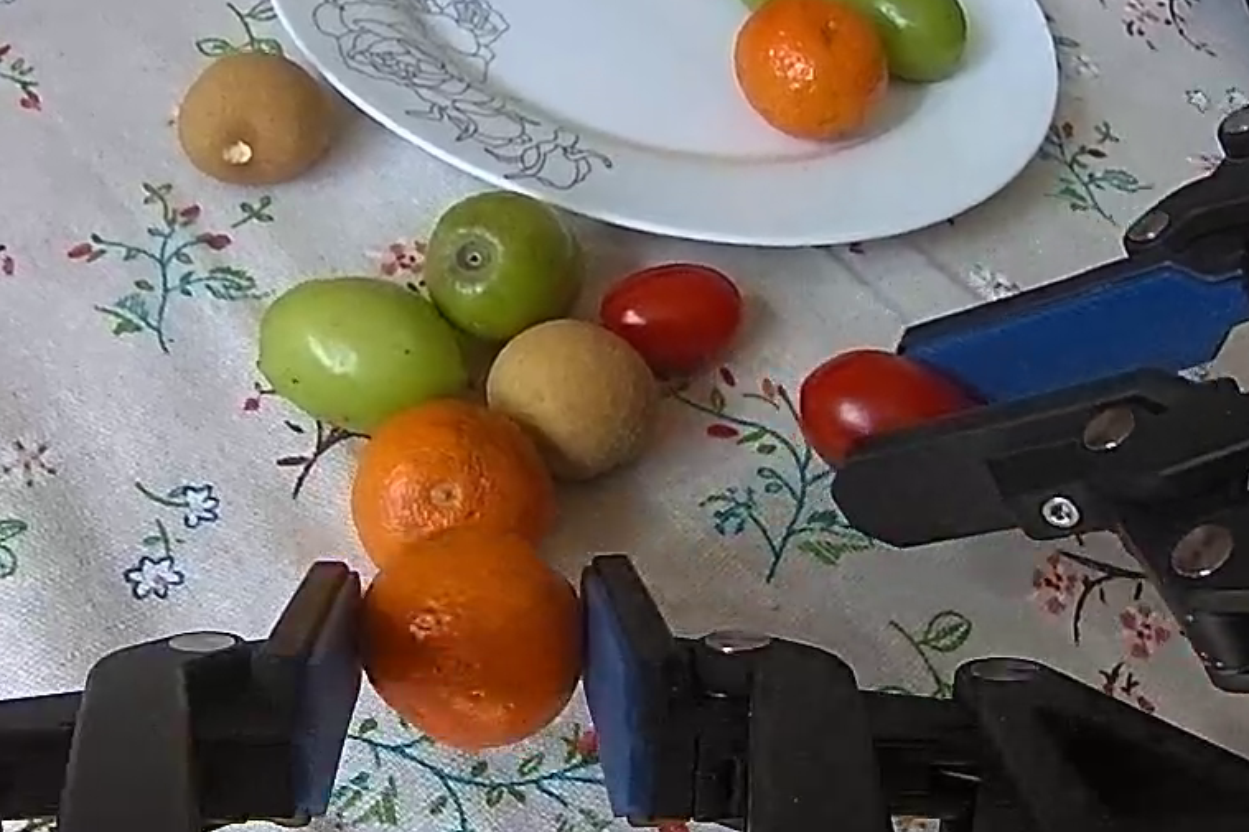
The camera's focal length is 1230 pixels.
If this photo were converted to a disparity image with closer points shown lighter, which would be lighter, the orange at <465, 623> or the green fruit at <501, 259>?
the orange
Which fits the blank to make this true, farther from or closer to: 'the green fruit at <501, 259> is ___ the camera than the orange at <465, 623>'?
farther from
